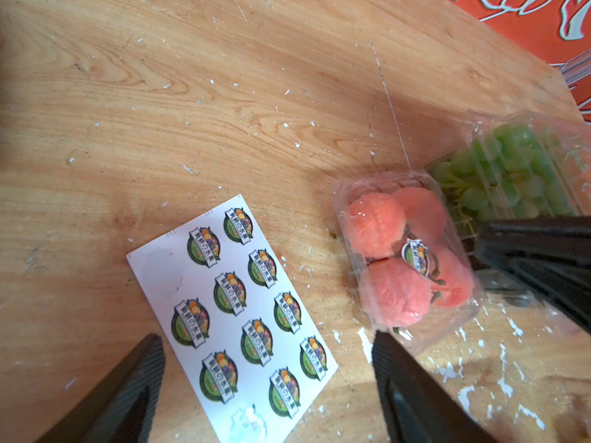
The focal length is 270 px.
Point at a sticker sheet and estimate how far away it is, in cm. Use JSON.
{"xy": [253, 355], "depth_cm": 14.9}
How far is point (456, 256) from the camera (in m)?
0.190
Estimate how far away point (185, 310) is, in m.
0.143
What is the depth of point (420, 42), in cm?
36.1
